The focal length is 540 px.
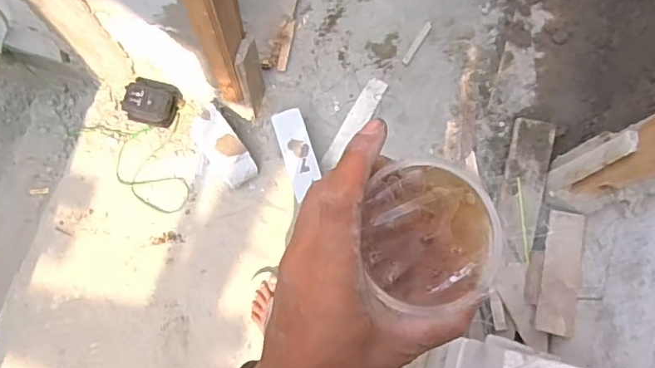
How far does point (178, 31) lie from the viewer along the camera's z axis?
1033 millimetres

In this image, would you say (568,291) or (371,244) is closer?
(371,244)

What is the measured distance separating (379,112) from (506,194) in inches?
15.33

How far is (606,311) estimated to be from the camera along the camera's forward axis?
3.735 feet

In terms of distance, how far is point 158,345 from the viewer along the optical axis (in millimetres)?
1323

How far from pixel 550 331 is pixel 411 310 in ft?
3.575

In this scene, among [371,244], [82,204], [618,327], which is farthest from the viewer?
[82,204]

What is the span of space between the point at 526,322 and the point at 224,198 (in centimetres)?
79.2

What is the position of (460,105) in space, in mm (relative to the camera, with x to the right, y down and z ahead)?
(363, -217, 1472)

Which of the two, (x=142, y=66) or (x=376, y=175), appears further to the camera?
(x=142, y=66)

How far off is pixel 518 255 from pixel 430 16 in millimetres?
704

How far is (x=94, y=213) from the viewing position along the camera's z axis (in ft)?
4.576

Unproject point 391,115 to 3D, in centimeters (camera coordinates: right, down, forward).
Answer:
(17.6, -18.8, 147.4)

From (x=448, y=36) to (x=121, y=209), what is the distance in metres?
1.015

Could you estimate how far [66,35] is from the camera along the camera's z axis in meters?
1.229

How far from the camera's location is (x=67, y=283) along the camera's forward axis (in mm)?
1329

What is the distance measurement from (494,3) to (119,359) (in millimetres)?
1399

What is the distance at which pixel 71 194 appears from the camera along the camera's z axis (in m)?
1.406

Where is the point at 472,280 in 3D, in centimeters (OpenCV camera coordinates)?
(8.3, 5.5, 31.3)

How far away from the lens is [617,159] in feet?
3.596

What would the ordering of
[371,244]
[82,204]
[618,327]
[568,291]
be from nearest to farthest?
1. [371,244]
2. [618,327]
3. [568,291]
4. [82,204]

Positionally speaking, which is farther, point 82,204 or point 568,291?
point 82,204

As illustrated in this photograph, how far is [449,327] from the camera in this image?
11.99 inches
